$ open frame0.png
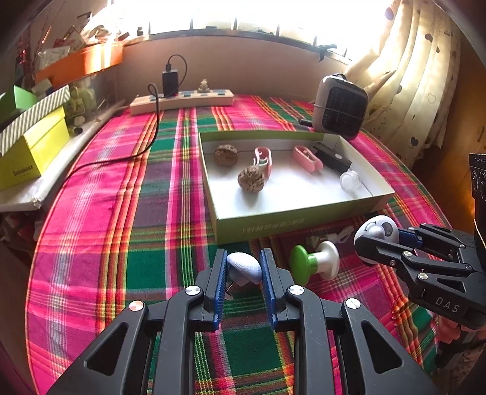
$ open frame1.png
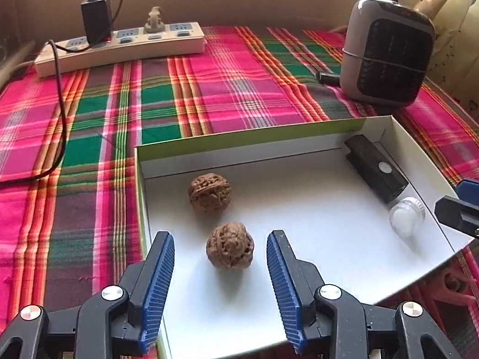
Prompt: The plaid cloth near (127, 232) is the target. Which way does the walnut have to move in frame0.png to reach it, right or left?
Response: Left

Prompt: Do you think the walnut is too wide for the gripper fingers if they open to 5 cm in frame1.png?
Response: No

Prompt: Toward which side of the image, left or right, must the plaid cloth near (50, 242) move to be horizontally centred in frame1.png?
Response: Right

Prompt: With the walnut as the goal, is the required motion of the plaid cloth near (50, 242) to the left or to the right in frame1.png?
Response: Right

